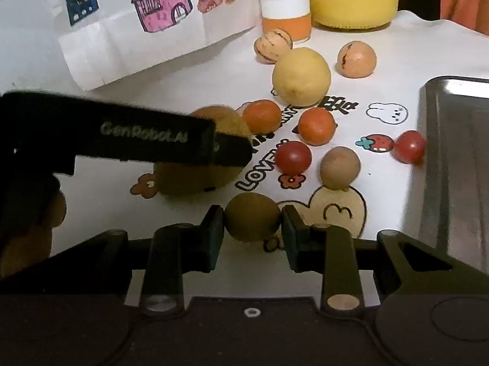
**Question:** Does moving the yellow bowl at [361, 3] to where the yellow round fruit at [301, 75] is mean moving it farther from the camera or closer to the camera?
**Answer:** Closer.

**Question:** answer left or right: which way must the yellow bowl at [361, 3] move to be horizontally centred in the image?
**Answer:** Left.

**Question:** With fingers that open to 0.02 metres, is the yellow round fruit at [301, 75] too wide for the gripper to close around it? (yes/no)
**Answer:** Yes.

**Question:** Direction in the image for moving the yellow bowl at [361, 3] to the yellow round fruit at [301, 75]? Answer up or down.
**Answer:** Down.

